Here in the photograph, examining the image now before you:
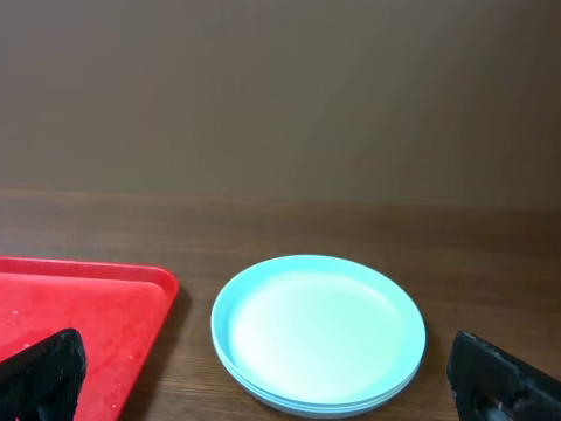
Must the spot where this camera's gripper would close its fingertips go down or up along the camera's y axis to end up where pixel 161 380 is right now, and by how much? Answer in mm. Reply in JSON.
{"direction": "down", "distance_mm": 102}

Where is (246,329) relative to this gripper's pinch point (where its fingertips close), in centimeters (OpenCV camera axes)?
(-2.8, 7.5, 25.4)

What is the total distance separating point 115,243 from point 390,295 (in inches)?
13.60

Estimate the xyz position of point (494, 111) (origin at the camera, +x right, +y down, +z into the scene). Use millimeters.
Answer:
(303, -140, 543)

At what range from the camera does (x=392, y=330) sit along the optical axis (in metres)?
0.35

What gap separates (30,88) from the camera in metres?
0.58

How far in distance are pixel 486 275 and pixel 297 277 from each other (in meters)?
0.22

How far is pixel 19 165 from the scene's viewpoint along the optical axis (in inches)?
25.04

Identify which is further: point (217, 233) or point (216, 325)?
point (217, 233)

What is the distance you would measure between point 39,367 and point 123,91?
57.0cm

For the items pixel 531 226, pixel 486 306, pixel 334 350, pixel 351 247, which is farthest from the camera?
pixel 531 226

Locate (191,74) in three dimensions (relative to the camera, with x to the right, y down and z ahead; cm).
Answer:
(-13.1, -20.0, 55.0)

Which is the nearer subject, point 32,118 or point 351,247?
point 351,247

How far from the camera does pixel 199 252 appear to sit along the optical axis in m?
0.47

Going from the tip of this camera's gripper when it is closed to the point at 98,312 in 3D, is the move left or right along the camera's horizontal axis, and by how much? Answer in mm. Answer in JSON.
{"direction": "left", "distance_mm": 176}

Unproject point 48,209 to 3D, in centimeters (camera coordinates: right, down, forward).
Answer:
(-36.0, -0.1, 57.3)

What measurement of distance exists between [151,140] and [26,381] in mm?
570

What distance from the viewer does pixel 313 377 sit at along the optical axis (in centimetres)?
30.6

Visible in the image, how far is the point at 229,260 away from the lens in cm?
45.9

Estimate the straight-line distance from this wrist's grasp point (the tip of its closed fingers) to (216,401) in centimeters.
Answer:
22.6

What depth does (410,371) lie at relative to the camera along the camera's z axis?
29.5cm

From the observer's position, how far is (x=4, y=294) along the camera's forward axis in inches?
15.20

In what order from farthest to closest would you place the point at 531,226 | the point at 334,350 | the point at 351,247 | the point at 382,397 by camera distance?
the point at 531,226
the point at 351,247
the point at 334,350
the point at 382,397

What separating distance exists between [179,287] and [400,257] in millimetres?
266

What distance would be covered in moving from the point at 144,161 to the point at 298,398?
0.47 m

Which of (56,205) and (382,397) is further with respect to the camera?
(56,205)

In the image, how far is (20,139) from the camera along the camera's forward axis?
615 millimetres
